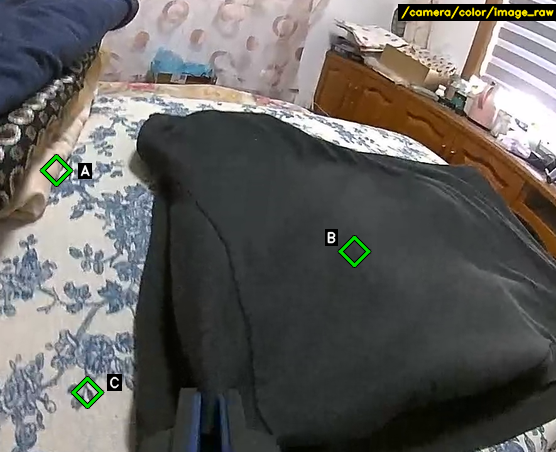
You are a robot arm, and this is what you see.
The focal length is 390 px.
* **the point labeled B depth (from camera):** 0.213 meters
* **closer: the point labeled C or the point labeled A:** The point labeled C
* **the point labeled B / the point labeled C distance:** 0.153 meters
